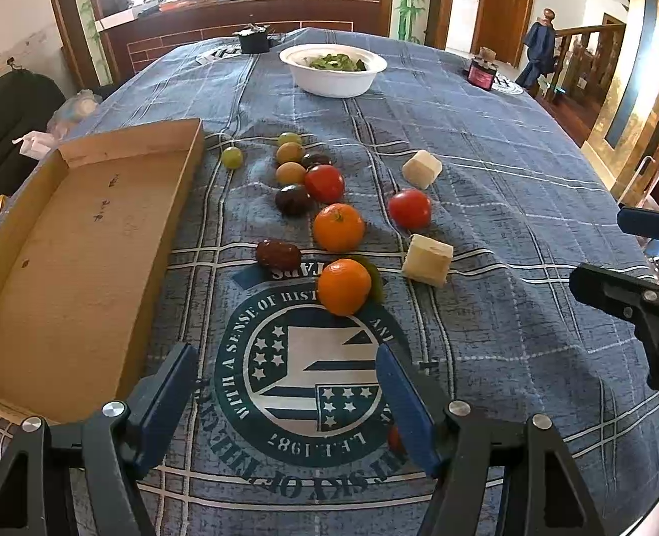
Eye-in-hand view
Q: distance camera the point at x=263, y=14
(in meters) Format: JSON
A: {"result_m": 0.863}
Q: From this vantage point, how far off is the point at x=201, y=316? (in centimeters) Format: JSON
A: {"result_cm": 18.8}
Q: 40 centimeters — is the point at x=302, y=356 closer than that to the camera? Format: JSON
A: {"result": true}
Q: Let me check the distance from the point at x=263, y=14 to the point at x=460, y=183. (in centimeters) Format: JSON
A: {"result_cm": 110.6}
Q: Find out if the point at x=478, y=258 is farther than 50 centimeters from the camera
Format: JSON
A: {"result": false}
